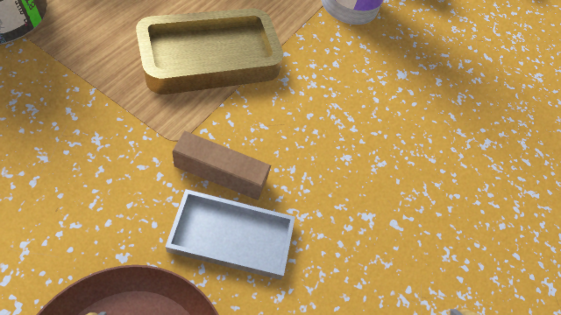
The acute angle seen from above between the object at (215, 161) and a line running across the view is 20 deg.
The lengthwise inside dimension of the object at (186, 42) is 8.2 cm.
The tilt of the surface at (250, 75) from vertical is 0 deg.
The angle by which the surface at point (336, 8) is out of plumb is 0 deg.
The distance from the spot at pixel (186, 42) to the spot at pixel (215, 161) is 10.8 cm.
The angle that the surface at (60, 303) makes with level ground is 58 deg.
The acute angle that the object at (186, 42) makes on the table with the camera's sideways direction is 17 deg.
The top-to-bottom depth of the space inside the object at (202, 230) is 0.8 cm.
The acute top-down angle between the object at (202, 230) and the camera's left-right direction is 11 deg.
